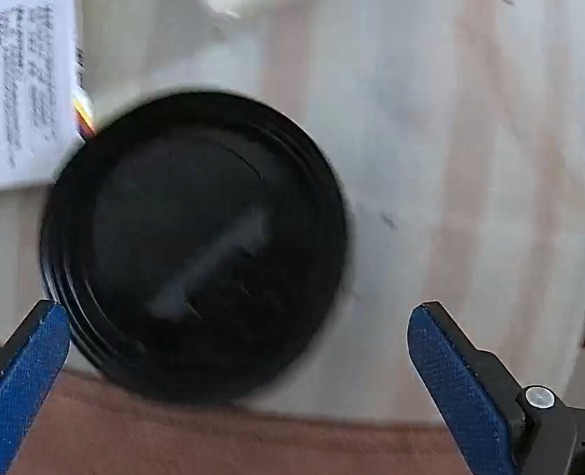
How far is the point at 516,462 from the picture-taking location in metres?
0.063

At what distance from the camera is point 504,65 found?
0.127 meters

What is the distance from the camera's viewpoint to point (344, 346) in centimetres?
13.6

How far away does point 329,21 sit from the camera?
0.122 m

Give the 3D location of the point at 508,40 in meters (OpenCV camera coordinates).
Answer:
(0.078, -0.064, 0.126)

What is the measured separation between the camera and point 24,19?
0.369ft

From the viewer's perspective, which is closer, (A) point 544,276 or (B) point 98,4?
(B) point 98,4

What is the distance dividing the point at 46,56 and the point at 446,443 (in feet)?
0.649

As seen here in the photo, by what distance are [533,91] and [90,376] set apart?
7.22 inches

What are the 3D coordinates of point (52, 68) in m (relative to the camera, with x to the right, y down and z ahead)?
(-0.077, -0.053, 0.116)

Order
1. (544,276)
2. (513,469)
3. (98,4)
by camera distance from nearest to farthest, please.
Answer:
(513,469), (98,4), (544,276)

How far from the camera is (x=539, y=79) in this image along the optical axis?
128 millimetres

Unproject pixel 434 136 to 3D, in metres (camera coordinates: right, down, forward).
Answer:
(0.045, -0.030, 0.129)

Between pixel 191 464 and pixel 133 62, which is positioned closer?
pixel 133 62

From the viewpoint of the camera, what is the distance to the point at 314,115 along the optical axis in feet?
0.412

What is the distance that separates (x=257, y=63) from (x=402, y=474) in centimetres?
15.5

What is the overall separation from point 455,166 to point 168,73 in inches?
3.75

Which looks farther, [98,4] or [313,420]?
[313,420]

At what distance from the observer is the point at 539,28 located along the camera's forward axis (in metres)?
0.126

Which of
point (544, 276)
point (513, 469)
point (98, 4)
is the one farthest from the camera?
point (544, 276)

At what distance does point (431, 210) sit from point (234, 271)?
0.063m

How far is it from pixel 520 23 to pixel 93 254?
0.163 metres

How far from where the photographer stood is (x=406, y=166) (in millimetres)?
129
